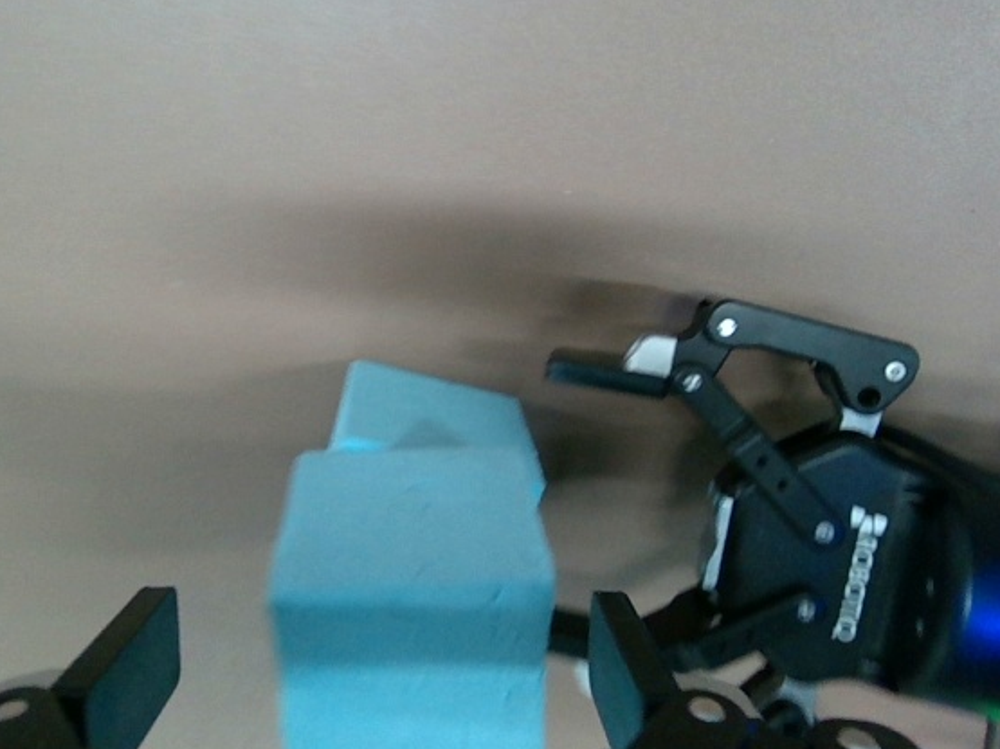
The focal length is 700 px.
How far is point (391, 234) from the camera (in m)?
0.238
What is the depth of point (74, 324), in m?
0.244
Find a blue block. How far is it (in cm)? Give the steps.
Position in the image: (411, 587)
Edge pixels: (272, 607), (552, 607)
Apparent size = 552 − 272 = 280 px
Physical size ≈ 5.9 cm
Distance from the camera = focal length × physical size ÷ apparent size = 700 × 5.9 ÷ 280 = 14.8 cm
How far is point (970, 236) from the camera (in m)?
0.245
